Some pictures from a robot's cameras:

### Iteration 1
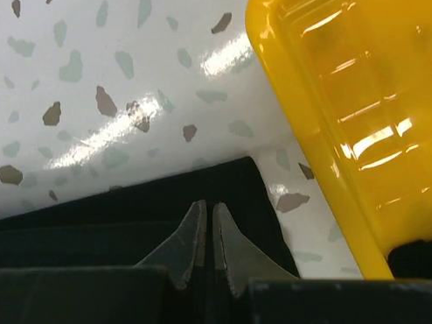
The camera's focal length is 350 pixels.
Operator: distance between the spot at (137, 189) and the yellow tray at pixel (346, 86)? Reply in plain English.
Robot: Straight line: 141 millimeters.
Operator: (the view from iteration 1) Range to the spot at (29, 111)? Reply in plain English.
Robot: Maybe 229 millimeters.

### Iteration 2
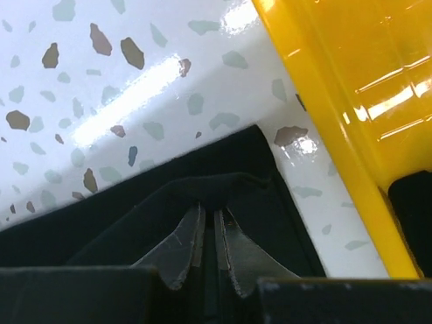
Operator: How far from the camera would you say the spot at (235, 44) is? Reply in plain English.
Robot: Approximately 197 millimeters.
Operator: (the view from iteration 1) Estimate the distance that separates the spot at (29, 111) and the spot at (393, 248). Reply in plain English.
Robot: Approximately 249 millimeters.
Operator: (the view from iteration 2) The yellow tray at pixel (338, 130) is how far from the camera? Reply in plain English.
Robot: 139 millimeters.
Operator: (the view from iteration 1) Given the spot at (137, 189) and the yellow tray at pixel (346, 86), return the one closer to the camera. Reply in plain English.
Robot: Looks like the yellow tray at pixel (346, 86).
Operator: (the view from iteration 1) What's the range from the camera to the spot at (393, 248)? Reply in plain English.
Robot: Roughly 205 millimeters from the viewpoint.
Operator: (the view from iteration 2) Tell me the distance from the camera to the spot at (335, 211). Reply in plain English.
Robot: It's about 222 millimeters away.
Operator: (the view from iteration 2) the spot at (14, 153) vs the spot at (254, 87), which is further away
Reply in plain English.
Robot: My answer is the spot at (14, 153).
